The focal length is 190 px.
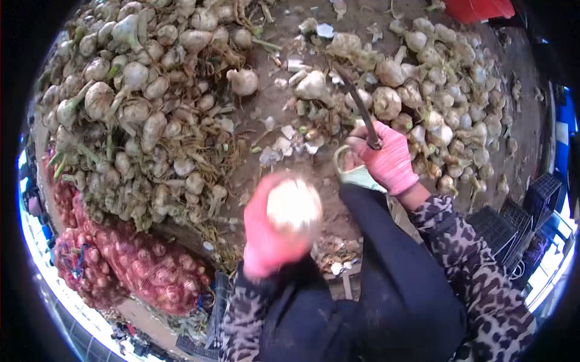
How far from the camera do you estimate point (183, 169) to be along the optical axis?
1.299ft

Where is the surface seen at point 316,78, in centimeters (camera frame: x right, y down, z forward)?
(3.0, -18.5, 30.8)

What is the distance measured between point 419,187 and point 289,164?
28.4 centimetres

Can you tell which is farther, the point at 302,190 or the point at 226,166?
the point at 226,166

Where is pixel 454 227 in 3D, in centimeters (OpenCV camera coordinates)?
(22.1, 7.0, 19.1)

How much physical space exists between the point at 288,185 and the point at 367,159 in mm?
122

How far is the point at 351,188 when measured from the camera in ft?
0.909

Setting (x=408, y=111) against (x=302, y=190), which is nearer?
(x=302, y=190)

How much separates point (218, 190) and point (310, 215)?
32.5 cm

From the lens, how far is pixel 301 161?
42.4 centimetres

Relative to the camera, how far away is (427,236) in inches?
8.75

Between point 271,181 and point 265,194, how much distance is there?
0.016 metres

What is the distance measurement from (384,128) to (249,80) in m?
0.258

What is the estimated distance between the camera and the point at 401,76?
294 mm

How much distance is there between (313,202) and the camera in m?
0.184

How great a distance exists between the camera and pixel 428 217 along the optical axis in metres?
0.211

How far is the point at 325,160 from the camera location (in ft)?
1.394

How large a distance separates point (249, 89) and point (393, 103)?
0.284m

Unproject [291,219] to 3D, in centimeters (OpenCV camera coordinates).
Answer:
(-0.8, 3.8, 17.2)

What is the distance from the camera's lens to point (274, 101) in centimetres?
36.9
